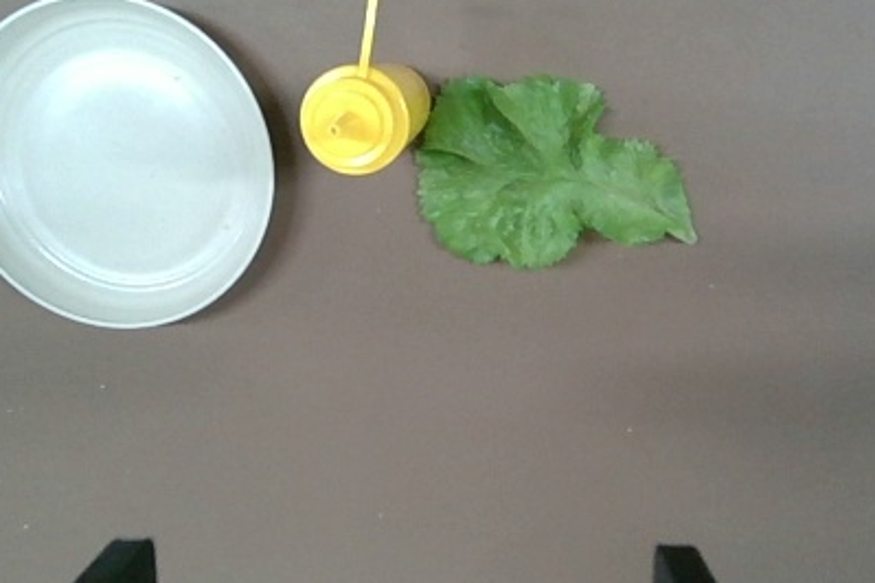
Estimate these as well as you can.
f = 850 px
Question: With x growing to the right, is centre_x minus the cream-white plate at [108, 152]'s x greater than zero?
Answer: Yes.

Question: Is the yellow squeeze bottle at [367, 108]'s center x pixel coordinate less than the lettuce leaf's?
Answer: Yes.

Question: If I want to set a napkin beside the yellow squeeze bottle at [367, 108] on the side away from the lettuce leaf, which side of the yellow squeeze bottle at [367, 108] is that in the image, left or right?
Answer: Left.

